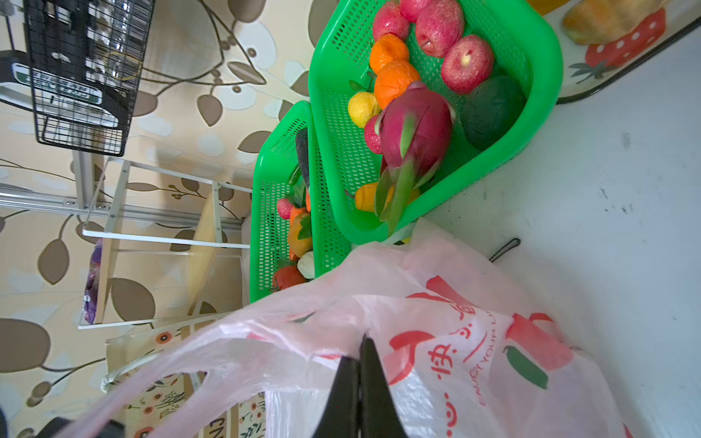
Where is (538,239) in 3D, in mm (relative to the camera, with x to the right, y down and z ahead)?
(174, 24, 240)

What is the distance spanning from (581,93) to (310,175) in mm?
333

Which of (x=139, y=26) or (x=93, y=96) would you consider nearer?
(x=139, y=26)

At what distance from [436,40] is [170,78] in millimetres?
505

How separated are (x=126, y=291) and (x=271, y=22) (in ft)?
2.544

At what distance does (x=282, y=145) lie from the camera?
567 mm

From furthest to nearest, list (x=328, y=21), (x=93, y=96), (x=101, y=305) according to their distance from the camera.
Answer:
(x=101, y=305) > (x=328, y=21) > (x=93, y=96)

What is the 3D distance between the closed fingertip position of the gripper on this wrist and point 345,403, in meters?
0.032

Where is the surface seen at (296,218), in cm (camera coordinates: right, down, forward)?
(-12.8, 1.1, 49.9)

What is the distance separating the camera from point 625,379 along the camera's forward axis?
7.33 inches

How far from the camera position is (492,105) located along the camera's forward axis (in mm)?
223

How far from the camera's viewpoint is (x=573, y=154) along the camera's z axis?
22.9cm

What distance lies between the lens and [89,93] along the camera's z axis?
12.94 inches

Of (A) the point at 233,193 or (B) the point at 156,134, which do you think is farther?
(A) the point at 233,193

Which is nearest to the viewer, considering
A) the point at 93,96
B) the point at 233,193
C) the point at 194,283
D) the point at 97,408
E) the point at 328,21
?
the point at 97,408

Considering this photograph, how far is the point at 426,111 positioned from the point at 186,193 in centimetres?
81.0

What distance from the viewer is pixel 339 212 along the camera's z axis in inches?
12.90

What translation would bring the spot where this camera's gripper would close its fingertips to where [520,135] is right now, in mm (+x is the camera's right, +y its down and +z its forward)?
(118, -103, 86)

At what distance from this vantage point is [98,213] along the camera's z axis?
0.726m

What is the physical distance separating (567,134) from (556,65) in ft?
0.312

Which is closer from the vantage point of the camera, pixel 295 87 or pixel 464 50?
pixel 464 50

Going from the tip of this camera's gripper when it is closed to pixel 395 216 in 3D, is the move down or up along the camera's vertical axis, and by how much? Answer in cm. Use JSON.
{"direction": "up", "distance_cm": 4.7}

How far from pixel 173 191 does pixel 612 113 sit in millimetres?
962

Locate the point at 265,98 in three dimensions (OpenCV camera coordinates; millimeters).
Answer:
(-215, -248, 563)

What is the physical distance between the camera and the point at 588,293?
0.683ft

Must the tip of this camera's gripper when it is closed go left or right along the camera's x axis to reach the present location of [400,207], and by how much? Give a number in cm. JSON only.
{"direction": "right", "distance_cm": 4.1}

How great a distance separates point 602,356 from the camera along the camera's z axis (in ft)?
0.644
